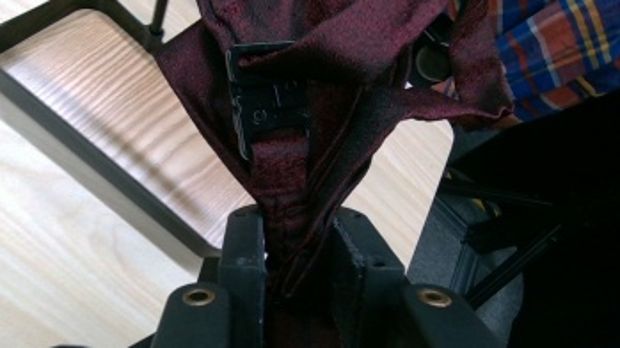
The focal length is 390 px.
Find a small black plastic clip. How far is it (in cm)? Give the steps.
Location: (270, 100)
Edge pixels: (233, 103), (305, 94)
Span in the image = √((305 − 233)² + (103 − 94)²) = 73 px
Physical span ≈ 1.7 cm
Distance from the camera = focal length × physical span ÷ span in the image = 390 × 1.7 ÷ 73 = 9.1 cm
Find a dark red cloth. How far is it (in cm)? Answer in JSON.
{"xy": [354, 36], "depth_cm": 8.4}
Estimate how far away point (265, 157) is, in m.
0.093
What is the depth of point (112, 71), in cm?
27.5
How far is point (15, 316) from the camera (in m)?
0.213
